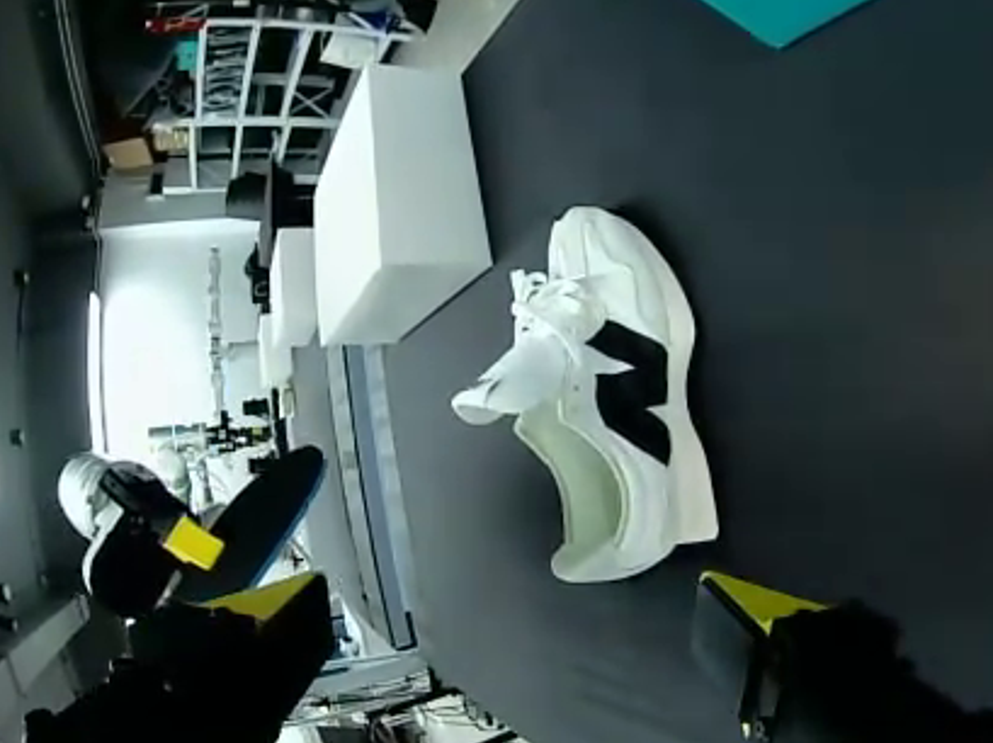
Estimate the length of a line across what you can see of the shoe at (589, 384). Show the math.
Actual span ~ 23.8 cm
Opposite edges: (521, 273), (685, 539)
Span in pixels = sqrt((685 - 521)**2 + (539 - 273)**2) = 312 px
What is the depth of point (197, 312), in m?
4.09
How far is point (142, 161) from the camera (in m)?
3.49
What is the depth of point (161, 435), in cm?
142.2
